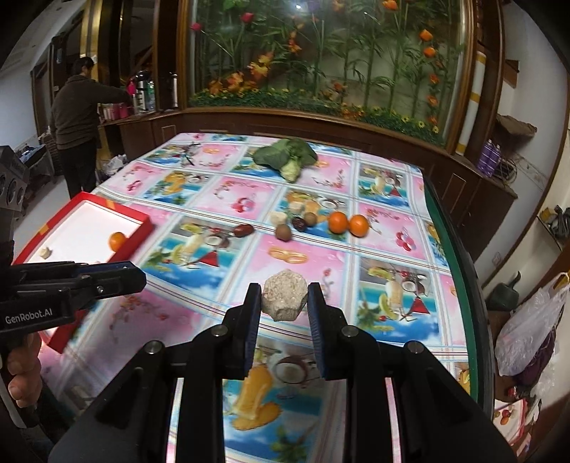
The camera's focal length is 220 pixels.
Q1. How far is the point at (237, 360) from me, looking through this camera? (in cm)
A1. 6.6 cm.

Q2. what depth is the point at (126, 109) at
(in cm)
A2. 119.7 cm.

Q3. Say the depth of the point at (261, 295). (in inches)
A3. 4.4 in.

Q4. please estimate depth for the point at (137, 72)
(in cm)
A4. 111.4 cm.

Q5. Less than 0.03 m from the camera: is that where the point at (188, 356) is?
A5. No.

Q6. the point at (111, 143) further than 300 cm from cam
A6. No.

